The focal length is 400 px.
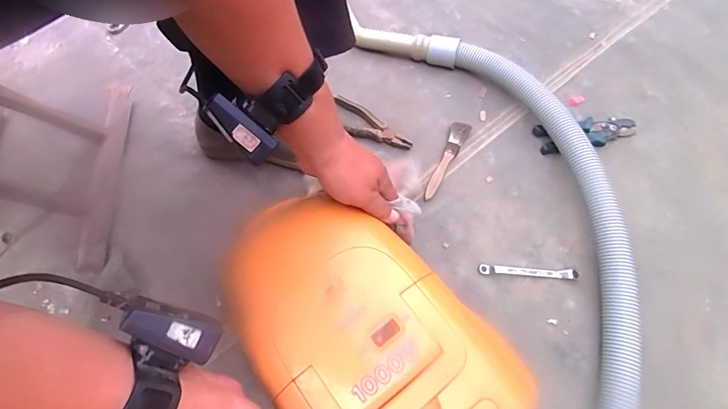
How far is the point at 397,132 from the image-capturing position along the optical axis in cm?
66.5

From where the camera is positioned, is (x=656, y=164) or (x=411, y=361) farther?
(x=656, y=164)

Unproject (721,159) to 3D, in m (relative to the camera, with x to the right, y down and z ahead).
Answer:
(0.571, -0.073, 0.639)

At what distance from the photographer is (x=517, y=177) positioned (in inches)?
24.88

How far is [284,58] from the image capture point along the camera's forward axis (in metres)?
0.33

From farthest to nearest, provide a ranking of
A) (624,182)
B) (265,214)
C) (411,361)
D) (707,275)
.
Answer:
(624,182) > (707,275) > (265,214) > (411,361)

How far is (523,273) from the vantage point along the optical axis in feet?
1.86

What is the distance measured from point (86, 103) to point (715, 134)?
42.54 inches

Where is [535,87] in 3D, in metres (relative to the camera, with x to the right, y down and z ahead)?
(0.273, -0.187, 0.637)

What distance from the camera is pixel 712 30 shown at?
75.7 centimetres

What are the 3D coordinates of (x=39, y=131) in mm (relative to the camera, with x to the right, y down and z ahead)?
(-531, -120, 653)

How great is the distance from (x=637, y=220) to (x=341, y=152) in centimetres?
49.6

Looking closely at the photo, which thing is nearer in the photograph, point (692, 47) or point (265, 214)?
point (265, 214)

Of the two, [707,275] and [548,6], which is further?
[548,6]

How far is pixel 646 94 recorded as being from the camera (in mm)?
693

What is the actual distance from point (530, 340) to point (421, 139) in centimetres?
34.3

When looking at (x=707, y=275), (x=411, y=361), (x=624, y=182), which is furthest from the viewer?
(x=624, y=182)

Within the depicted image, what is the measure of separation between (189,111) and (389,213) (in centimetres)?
45.7

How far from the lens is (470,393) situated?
34.1 cm

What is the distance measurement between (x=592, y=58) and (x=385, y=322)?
2.166 ft

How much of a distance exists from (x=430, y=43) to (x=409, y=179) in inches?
11.01

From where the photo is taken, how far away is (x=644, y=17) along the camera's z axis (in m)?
0.77

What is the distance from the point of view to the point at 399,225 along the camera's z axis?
1.535 feet
